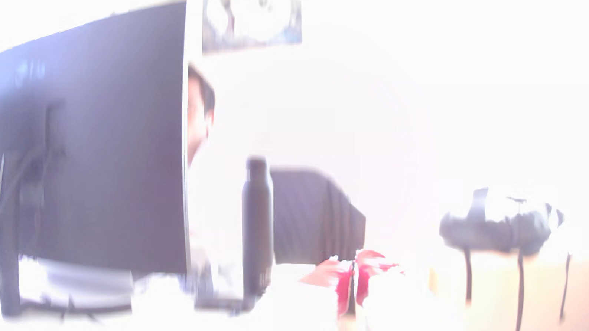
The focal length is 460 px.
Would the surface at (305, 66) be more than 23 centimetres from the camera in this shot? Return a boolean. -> True
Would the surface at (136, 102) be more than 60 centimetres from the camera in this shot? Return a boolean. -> False
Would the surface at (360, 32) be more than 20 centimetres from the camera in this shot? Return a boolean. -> True
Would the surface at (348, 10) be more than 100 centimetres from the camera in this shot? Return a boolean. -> False
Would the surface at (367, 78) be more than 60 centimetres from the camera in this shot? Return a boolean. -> False
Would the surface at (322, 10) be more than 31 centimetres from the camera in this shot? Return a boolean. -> True
